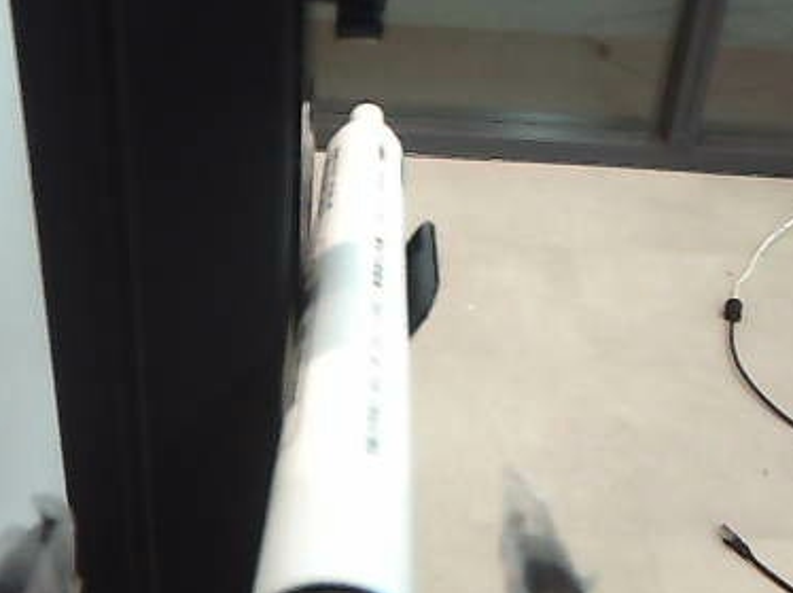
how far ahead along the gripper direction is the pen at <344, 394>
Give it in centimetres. 1.8
